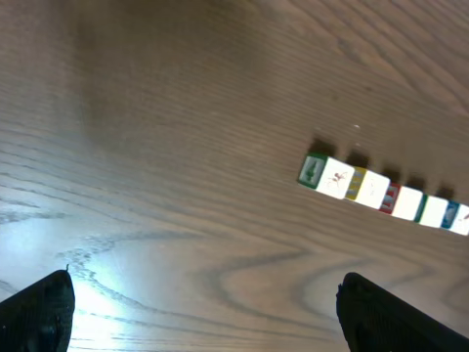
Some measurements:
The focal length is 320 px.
Q1. Is the claim 'the whitish block at (409, 196) is not on the right side of the photo' correct?
A1. No.

Q2. Turned upside down by a half turn, would the image show the whitish block at (409, 196) in its right half?
A2. No.

Q3. Which way, right or left, should you tell someone standing in front of the camera and facing it to turn so the small whitish printed cube at (431, 213) is straight ahead?
A3. Left.

